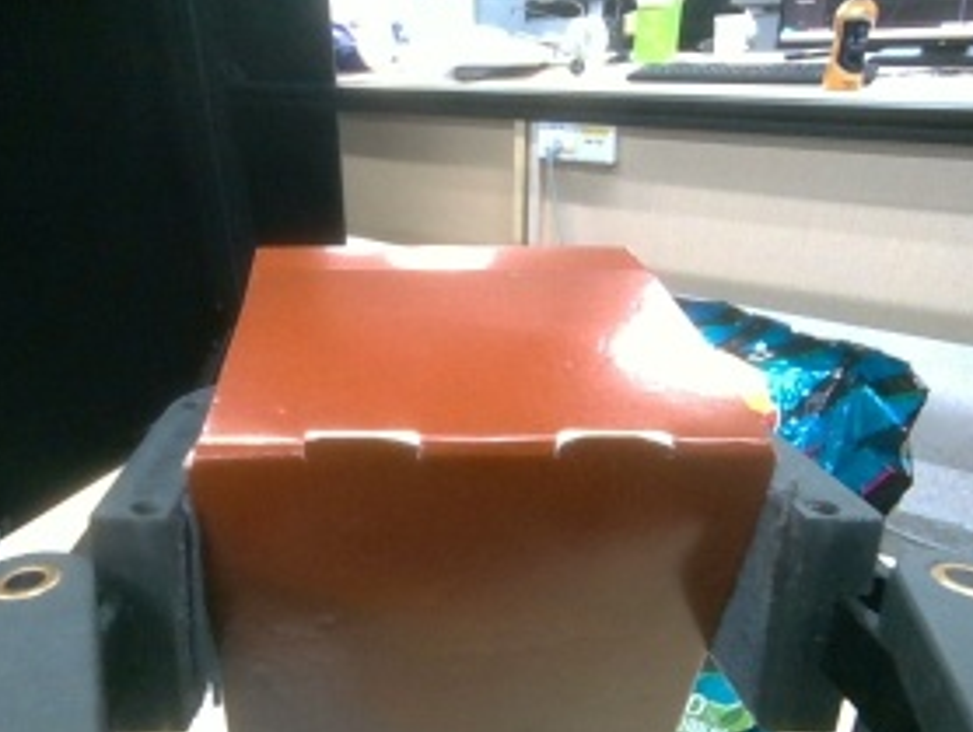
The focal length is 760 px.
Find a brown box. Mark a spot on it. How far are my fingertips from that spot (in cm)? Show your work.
Where the fingertips would meet: at (437, 427), depth ≈ 11.2 cm
Brown box: at (484, 460), depth ≈ 7.2 cm
Ahead = object depth - fingertip depth = 7.2 - 11.2 = -4.0 cm
Right of the fingertips ≈ 0.1 cm
Down from the fingertips ≈ 0.1 cm
Distance = √(ahead² + right² + down²) = √((-4.0)² + 0.1² + 0.1²) = 4.0 cm
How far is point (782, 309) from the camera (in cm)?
150.7
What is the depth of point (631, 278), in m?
0.111
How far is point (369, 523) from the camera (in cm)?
7.5
